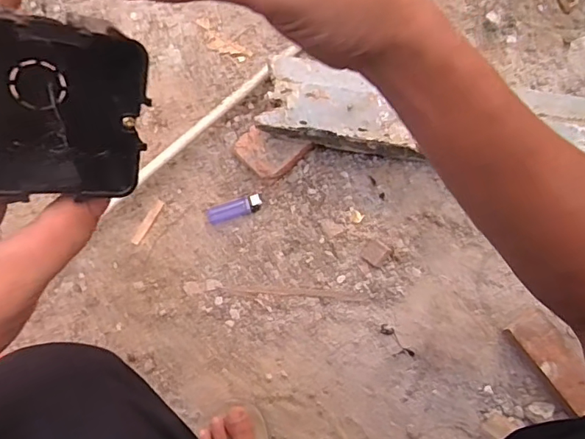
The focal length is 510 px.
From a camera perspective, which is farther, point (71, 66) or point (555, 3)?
point (555, 3)

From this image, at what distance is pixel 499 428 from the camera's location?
24.04 inches

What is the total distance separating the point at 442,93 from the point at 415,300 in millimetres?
470

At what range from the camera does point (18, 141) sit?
0.255 meters

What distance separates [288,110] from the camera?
709mm

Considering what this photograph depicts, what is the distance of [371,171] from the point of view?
74.5 centimetres

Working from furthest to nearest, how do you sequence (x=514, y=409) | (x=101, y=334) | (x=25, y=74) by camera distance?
(x=101, y=334), (x=514, y=409), (x=25, y=74)

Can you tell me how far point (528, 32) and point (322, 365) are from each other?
59.7cm

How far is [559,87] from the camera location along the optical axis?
76.2 centimetres

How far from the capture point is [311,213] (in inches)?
29.35

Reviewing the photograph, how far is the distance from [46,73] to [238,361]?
0.528 m

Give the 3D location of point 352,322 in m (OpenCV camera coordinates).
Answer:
(0.085, 0.144, 0.694)

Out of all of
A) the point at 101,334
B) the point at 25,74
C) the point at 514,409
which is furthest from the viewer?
the point at 101,334

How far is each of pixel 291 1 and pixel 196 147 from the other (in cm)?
61.2

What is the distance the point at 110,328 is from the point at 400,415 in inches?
16.90

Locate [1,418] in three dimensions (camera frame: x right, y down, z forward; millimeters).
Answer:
(-168, 116, 300)

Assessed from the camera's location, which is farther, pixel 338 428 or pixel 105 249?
pixel 105 249

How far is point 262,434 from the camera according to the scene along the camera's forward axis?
0.647 meters

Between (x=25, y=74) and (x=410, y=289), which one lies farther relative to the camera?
(x=410, y=289)

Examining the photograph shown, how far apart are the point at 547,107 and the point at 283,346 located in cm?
48.7

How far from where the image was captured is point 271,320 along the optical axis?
715mm

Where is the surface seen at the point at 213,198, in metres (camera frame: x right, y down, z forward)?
(-0.116, -0.029, 0.776)

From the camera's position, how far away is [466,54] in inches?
9.74
